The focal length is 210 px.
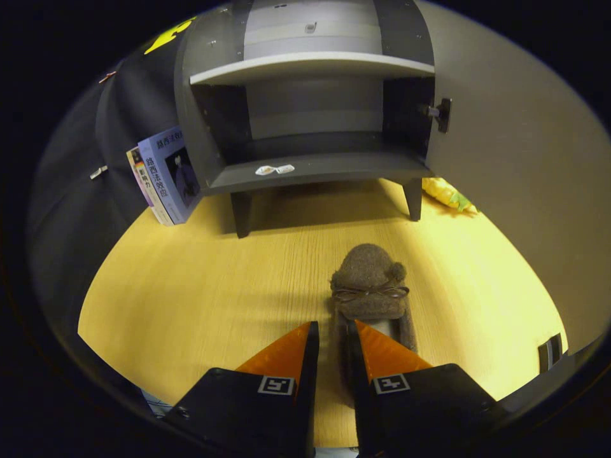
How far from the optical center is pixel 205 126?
258 millimetres

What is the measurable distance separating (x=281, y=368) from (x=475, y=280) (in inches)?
12.04

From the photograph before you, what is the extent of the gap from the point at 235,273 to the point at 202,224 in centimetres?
19.4

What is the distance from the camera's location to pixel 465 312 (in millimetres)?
195

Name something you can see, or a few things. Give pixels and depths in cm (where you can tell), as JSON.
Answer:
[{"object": "desk", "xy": [188, 306], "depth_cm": 26.5}, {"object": "brown shoe", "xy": [370, 283]}]

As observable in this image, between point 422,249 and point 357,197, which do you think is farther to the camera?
point 357,197

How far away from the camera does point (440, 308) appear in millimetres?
210

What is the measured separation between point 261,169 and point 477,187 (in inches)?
11.78

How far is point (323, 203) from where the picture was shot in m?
0.441

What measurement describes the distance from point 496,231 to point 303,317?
0.424 m

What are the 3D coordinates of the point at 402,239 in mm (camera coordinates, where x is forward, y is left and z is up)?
(325, -163, -20)

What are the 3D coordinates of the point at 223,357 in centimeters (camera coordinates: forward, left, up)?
(20.1, 11.1, -18.1)

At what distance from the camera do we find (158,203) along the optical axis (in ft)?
1.357

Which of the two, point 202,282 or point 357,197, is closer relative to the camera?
point 202,282

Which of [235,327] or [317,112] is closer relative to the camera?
[235,327]

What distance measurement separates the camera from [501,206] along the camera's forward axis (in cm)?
12.9

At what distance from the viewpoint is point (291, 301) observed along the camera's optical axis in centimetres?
26.5

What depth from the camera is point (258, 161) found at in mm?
350
